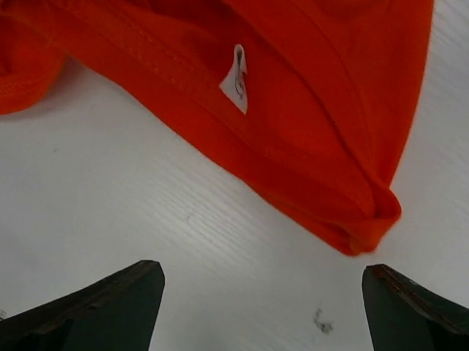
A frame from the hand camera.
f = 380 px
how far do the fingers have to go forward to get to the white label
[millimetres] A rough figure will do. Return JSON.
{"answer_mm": 74}
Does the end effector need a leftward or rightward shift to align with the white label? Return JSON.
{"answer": "left"}
